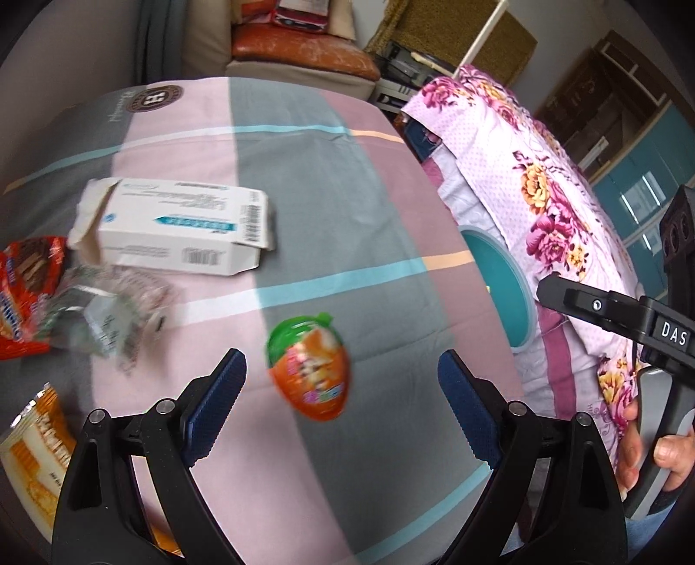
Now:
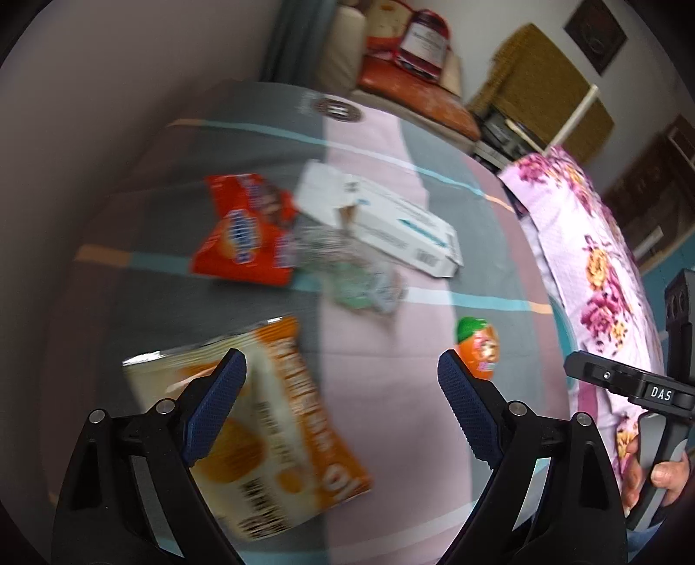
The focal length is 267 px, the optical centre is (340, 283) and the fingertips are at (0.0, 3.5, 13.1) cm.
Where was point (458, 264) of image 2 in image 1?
[258, 247]
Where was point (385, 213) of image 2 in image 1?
[137, 219]
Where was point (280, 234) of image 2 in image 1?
[37, 298]
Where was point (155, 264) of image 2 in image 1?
out of view
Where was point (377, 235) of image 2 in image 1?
[131, 251]
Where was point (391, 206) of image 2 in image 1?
[154, 203]
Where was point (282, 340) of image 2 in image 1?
[42, 417]
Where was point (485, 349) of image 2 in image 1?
[307, 373]
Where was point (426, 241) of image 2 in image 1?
[197, 233]
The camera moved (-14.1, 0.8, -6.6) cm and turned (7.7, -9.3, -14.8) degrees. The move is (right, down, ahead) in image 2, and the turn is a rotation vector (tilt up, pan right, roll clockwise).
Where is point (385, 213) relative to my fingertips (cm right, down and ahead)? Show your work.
In image 1: (137, 219)
Lens distortion: too large to triangulate
Depth ≈ 23.2 cm
Right of the camera ≈ 4.1 cm
Down from the camera ≈ -6.2 cm
From the fingertips = (right, down, depth) − fingertips = (4.1, -6.2, 23.2) − (0.0, 3.5, 13.1) = (4.1, -9.7, 10.1) cm
Is that point where the fingertips would close? no
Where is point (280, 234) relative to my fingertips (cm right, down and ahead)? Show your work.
In image 1: (37, 298)
Lens distortion: too large to triangulate
Depth ≈ 18.2 cm
Right of the camera = (x − centre x) × depth ÷ focal length = (280 − 340) × 18.2 ÷ 267 = -4.1 cm
Down from the camera = (y − centre y) × depth ÷ focal length = (234 − 283) × 18.2 ÷ 267 = -3.3 cm
From the fingertips = (right, down, depth) − fingertips = (-4.1, -3.3, 18.2) − (0.0, 3.5, 13.1) = (-4.1, -6.8, 5.1) cm
Is that point where the fingertips would close? no
